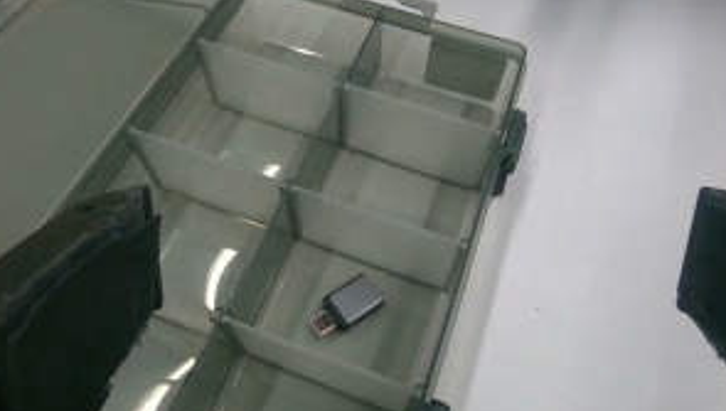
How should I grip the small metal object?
Gently, by the sides of its body.
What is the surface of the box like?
It is smooth, shiny and see-through, with a grey-green tint.
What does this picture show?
A small grey USB-style adapter lies in one compartment of an open, divided plastic case on a white surface, with dark gripper fingers at the sides.
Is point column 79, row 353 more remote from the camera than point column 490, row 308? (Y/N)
N
